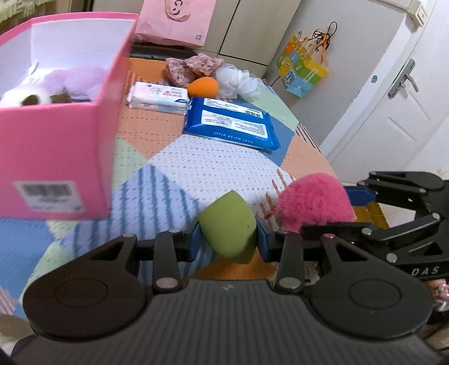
Q1. Which half of the photo could you skip when looking for the part of the pink box at column 56, row 146, left or right?
A1. right

Q2. Is the part of the pink box at column 56, row 146 lost if only the right half of the frame is kept?
A2. yes

